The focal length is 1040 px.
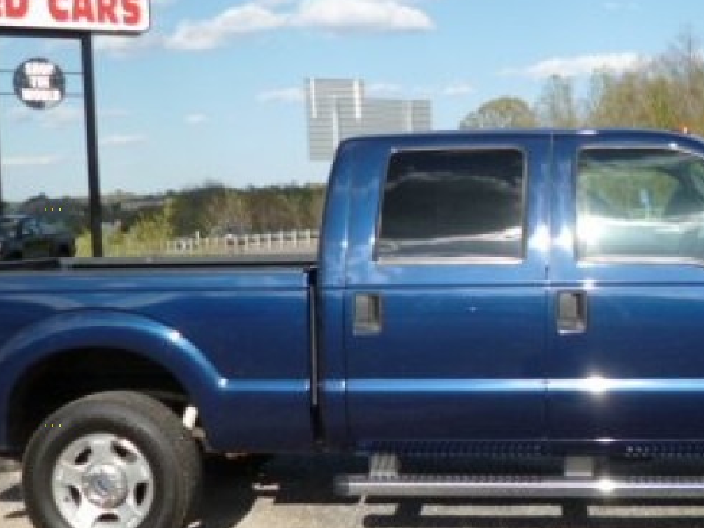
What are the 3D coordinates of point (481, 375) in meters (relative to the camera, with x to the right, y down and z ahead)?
(0.58, 0.50, 4.60)

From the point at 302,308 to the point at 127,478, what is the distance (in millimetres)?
1160

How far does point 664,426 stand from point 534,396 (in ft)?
1.94

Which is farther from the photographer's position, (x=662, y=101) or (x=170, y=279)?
(x=662, y=101)

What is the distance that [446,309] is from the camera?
15.1ft

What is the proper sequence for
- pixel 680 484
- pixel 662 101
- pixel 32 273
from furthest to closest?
pixel 662 101
pixel 32 273
pixel 680 484

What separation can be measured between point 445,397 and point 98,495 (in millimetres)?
1686

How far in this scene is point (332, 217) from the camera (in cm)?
484

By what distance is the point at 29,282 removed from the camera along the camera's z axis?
505 centimetres

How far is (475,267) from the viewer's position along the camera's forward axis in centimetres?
460

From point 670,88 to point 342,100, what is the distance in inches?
1140

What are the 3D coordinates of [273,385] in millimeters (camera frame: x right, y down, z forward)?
(-347, 553, 4820)

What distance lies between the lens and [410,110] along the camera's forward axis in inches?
591

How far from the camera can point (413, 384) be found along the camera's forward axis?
15.3 feet

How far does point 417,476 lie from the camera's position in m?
4.83

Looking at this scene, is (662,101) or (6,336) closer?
(6,336)

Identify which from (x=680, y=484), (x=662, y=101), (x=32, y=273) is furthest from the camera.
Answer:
(x=662, y=101)

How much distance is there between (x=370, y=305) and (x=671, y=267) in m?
1.35

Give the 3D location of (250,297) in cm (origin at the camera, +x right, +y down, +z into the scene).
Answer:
(-45, 15, 481)

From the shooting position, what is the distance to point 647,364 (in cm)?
443

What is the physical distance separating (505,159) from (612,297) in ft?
2.71

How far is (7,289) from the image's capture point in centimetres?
506
